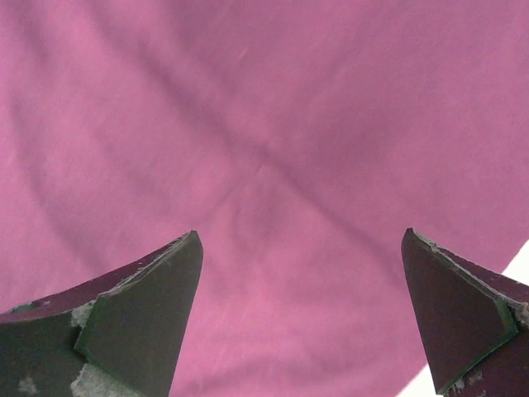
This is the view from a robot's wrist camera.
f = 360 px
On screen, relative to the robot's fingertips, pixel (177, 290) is lower.
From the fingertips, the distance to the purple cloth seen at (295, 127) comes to 0.092 m.
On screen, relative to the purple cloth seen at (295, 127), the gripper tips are lower.
